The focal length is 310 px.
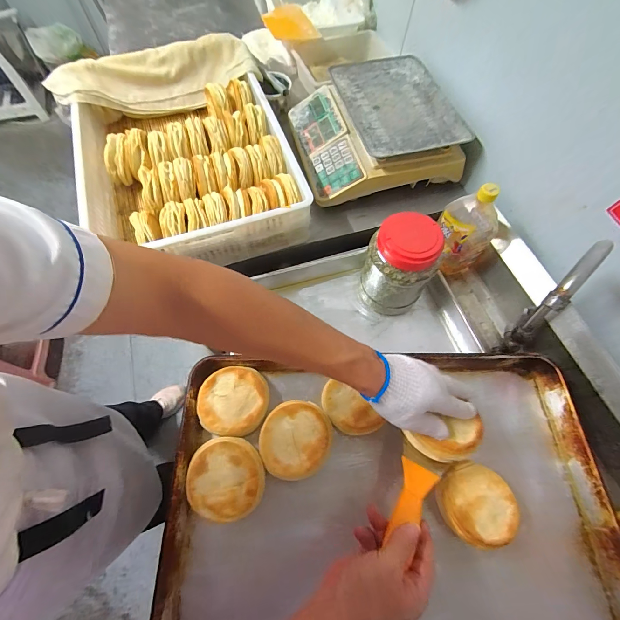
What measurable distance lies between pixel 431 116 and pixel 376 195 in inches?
9.16

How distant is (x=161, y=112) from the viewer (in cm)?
84.9

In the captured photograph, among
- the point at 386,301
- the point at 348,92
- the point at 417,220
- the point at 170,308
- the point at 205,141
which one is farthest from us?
the point at 348,92

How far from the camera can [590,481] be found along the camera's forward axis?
45.9 cm

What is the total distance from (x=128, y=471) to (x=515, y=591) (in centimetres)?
72.3

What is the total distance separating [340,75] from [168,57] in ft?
1.483

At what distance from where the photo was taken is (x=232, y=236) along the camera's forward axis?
0.589 metres

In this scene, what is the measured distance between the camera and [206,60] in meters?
0.825

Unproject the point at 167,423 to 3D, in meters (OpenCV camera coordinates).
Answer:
(-0.560, 0.448, 1.221)

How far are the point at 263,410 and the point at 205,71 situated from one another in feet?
2.950

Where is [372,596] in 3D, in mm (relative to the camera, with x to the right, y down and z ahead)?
(60, 273, 295)

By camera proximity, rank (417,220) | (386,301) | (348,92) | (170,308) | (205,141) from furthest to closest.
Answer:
(348,92)
(205,141)
(386,301)
(417,220)
(170,308)

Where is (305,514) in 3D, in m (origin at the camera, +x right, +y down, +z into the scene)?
(-0.007, 0.305, 0.464)

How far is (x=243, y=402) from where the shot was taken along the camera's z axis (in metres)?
0.492

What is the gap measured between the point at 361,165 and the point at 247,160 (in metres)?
0.245

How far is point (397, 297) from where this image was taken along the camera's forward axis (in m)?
0.604

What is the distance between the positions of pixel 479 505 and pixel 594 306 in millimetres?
396

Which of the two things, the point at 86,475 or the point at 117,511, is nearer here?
the point at 86,475

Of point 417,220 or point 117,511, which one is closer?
point 417,220

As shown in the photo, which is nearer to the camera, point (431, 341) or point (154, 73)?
point (431, 341)

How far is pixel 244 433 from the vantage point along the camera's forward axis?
1.568 feet

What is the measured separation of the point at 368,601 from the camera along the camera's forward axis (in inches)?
11.56

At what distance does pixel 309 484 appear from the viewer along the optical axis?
483 mm
